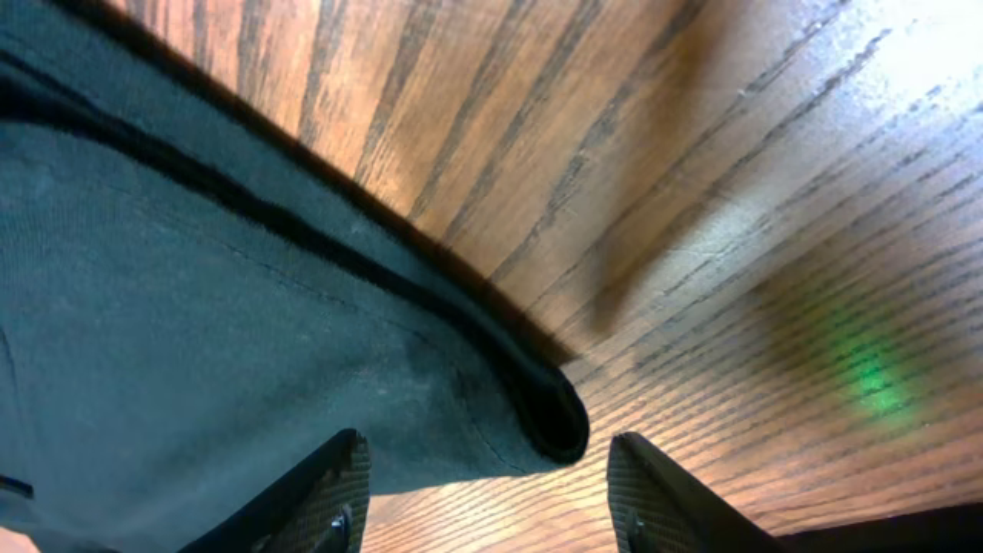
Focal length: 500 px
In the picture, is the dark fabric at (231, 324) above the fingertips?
yes
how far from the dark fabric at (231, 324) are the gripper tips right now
about 78 millimeters
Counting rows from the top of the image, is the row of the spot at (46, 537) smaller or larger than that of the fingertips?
larger
